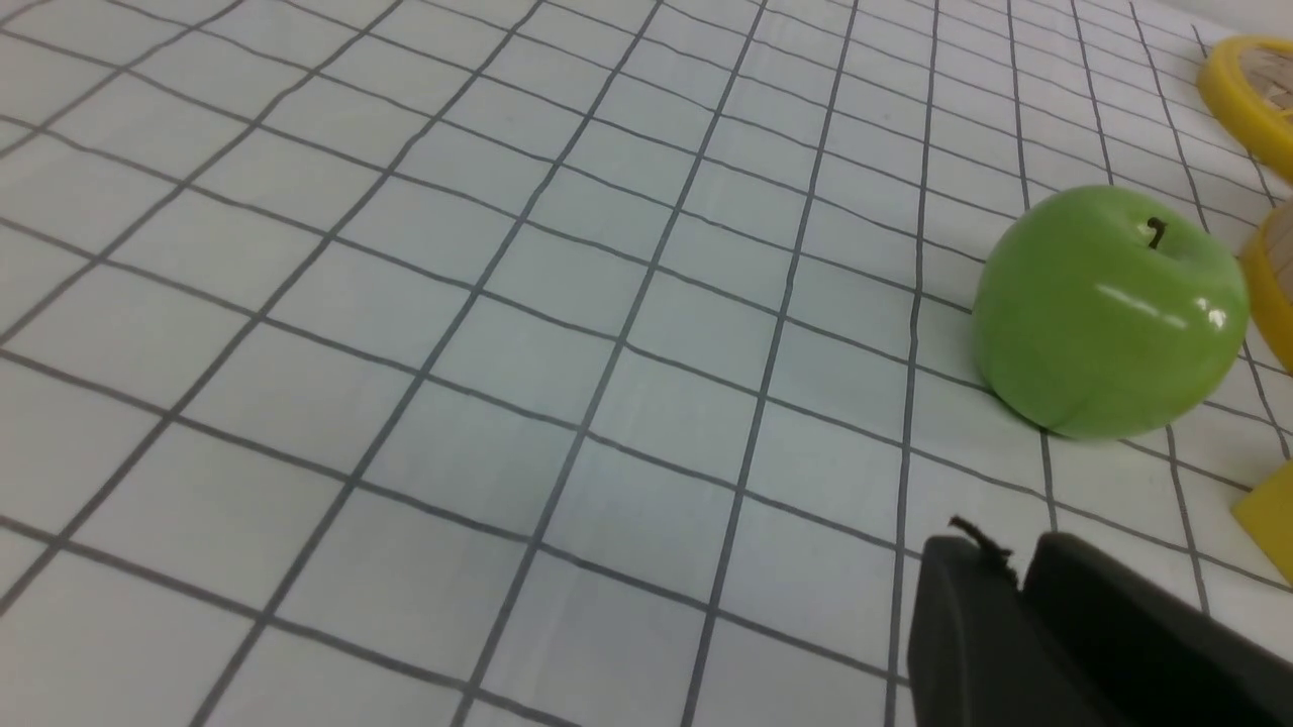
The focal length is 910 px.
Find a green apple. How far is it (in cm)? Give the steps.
Location: (1111, 301)
Edges: (1035, 421), (1175, 214)
Size in the image = sqrt((1175 - 1035)**2 + (421 - 214)**2) = 250 px
Actual size ~ 7.8 cm
Distance = focal length * actual size / size in the image = 910 * 7.8 / 250 = 28.4 cm
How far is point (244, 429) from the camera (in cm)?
23.4
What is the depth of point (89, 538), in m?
0.206
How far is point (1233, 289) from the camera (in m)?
0.277
